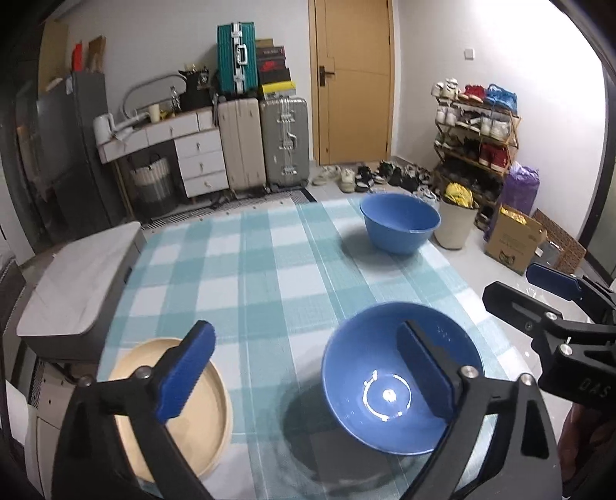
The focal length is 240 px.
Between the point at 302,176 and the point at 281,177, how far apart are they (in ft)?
0.57

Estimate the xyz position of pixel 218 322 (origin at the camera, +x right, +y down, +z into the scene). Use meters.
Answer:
(-0.138, 0.105, 0.347)

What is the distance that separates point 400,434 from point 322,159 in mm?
2447

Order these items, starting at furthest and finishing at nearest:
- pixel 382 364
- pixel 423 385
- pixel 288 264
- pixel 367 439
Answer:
1. pixel 288 264
2. pixel 382 364
3. pixel 367 439
4. pixel 423 385

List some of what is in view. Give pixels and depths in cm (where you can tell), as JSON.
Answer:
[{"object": "checked tablecloth", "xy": [246, 269], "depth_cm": 44.5}, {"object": "cream plate", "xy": [193, 415], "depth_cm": 21.3}, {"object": "grey marble side table", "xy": [81, 277]}]

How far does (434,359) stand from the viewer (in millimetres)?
82

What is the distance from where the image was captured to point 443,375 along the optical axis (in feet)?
0.23

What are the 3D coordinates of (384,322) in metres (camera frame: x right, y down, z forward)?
(0.089, 0.076, 0.250)

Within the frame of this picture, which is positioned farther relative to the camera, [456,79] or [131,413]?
[456,79]

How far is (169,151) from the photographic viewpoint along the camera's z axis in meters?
1.65

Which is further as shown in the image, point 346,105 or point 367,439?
point 346,105

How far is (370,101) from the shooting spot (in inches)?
79.90

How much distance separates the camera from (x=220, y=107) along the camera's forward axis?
1332mm

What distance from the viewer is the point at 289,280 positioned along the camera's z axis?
42.1 centimetres

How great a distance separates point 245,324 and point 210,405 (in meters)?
0.14

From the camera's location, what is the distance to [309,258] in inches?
18.42

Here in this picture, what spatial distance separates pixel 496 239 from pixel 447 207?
1.321ft

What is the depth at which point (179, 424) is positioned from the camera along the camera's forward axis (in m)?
0.20
